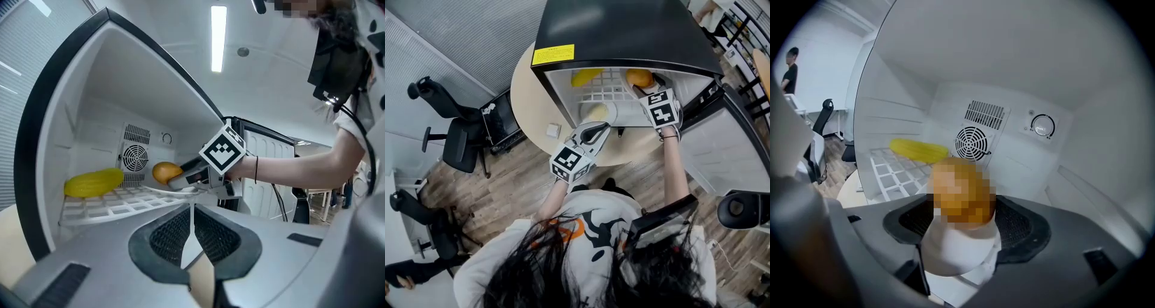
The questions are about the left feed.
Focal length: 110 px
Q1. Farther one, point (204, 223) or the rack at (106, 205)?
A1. rack at (106, 205)

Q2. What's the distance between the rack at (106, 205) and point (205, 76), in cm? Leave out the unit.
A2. 328.8

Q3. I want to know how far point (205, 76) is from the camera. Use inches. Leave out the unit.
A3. 98.1

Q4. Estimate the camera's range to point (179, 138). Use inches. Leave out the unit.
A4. 17.0

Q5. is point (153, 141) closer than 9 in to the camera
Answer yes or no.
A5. no

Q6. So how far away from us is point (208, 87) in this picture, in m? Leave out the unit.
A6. 2.692

